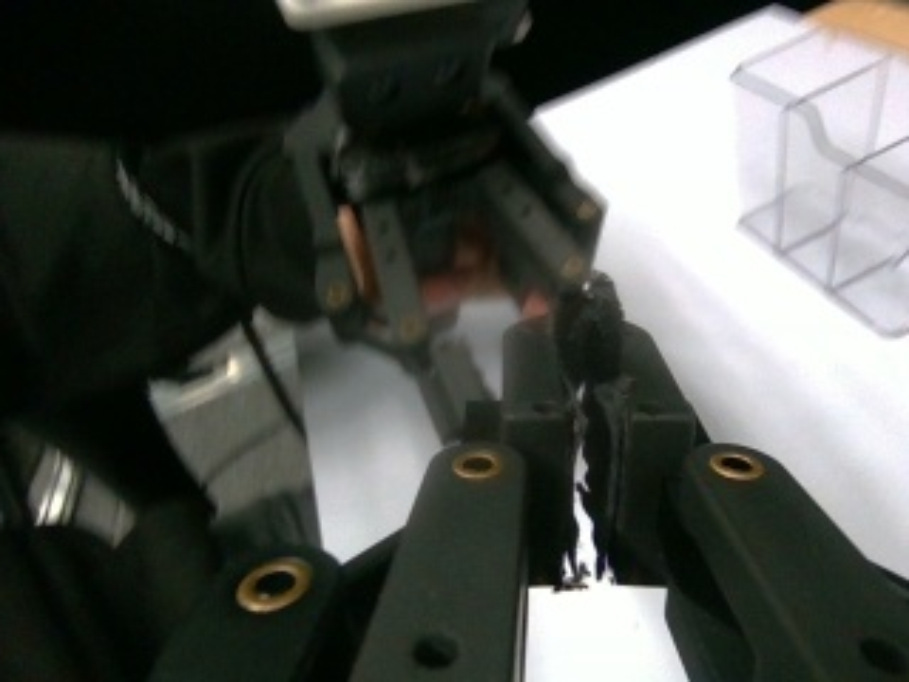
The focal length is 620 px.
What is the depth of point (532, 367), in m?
0.095
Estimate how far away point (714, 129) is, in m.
0.466
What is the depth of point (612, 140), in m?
0.494
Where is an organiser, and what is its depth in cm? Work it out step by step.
Position in the image: (845, 174)
Edge pixels: (830, 293), (904, 54)
Apparent span = sqrt((904 - 830)^2 + (293 - 54)^2) = 250 px
Actual span ≈ 11.9 cm
Distance = focal length * actual span / apparent span = 620 * 11.9 / 250 = 29.5 cm
